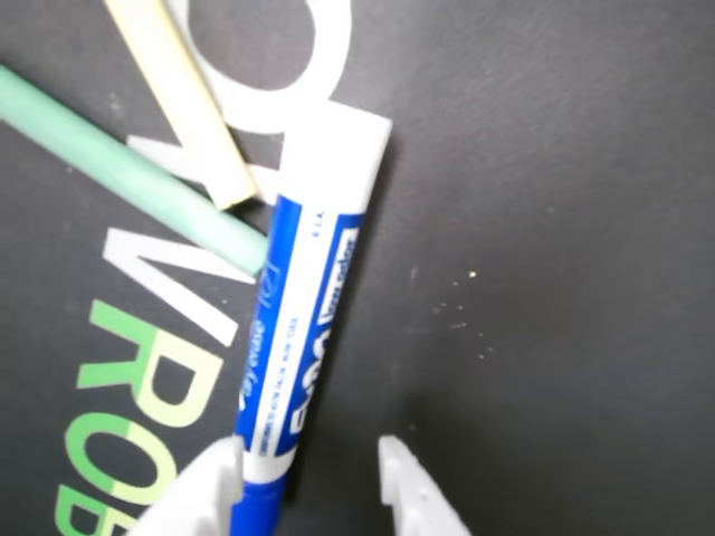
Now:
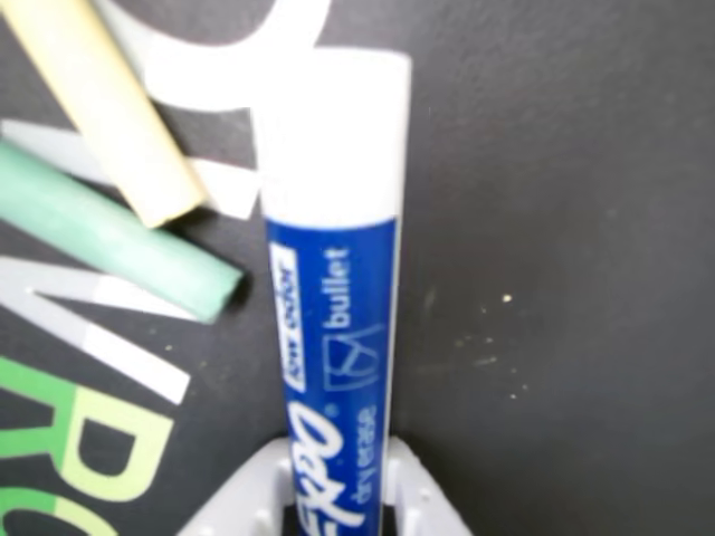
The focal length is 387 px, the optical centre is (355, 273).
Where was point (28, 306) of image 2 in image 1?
[132, 266]
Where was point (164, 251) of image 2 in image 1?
[228, 226]
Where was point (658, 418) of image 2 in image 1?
[612, 387]
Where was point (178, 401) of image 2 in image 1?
[228, 344]
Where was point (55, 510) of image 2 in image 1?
[127, 434]
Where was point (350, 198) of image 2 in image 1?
[346, 188]
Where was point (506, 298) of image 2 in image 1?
[472, 274]
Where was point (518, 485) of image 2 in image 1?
[493, 439]
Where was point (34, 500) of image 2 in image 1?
[112, 424]
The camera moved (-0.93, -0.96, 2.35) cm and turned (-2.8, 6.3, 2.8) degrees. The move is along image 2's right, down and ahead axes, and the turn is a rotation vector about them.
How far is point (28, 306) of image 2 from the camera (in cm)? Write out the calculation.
In image 1: (132, 266)
Lens distortion: small
With the camera's turn undone = (132, 266) rotated by (2.8, -6.3, -2.8) degrees = (70, 259)
Shift in y = 259 - 306 = -47 px
Pixels from centre = 259 - 273 = -14 px
Depth = (focal length · move down - pixels from centre · move ahead) / shift = (387 · (-0.96) - (-14) · 2.35) / (-47) = (-371.52 - (-32.9)) / (-47) = -338.62 / (-47) = 7.2 cm
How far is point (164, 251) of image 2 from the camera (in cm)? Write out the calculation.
In image 1: (228, 226)
Lens distortion: small
With the camera's turn undone = (228, 226) rotated by (2.8, -6.3, -2.8) degrees = (175, 212)
Shift in y = 212 - 251 = -39 px
Pixels from centre = 212 - 273 = -61 px
Depth = (focal length · move down - pixels from centre · move ahead) / shift = (387 · (-0.96) - (-61) · 2.35) / (-39) = (-371.52 - (-143.35)) / (-39) = -228.17 / (-39) = 5.9 cm
